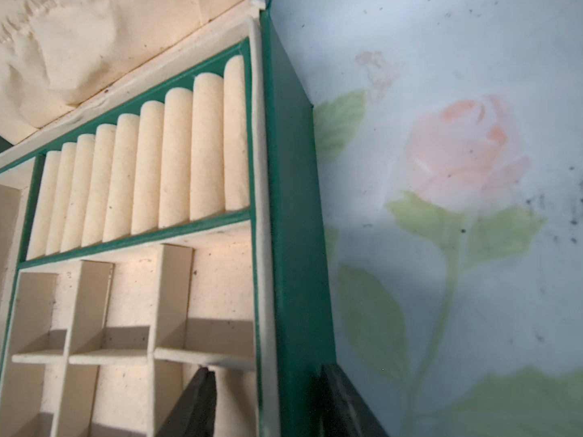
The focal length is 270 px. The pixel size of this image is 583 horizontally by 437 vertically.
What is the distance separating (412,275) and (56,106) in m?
0.228

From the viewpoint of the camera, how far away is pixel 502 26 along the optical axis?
0.439ft

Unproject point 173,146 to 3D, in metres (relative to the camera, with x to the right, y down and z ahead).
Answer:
(-0.052, -0.029, 0.114)

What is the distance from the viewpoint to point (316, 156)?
0.150 m

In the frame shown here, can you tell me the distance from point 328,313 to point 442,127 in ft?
0.307

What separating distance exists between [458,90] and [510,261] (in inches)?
2.85

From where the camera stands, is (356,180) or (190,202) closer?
(190,202)

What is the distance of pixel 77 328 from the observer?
117 millimetres

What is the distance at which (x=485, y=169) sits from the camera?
0.122 metres

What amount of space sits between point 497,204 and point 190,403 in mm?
129

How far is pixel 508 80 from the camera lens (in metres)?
0.128

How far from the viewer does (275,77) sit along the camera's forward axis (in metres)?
0.104

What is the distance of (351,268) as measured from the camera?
0.430ft

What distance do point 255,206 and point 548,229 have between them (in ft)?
0.354

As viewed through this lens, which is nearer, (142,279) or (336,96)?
(142,279)

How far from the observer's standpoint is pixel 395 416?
0.370 feet

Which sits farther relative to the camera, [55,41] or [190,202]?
[55,41]

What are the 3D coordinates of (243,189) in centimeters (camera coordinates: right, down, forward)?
(-1.8, -1.0, 9.7)

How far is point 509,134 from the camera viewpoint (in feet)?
0.402

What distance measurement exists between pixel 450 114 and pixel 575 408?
0.356 ft

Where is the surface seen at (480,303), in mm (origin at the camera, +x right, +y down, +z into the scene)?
(71, 30, 113)
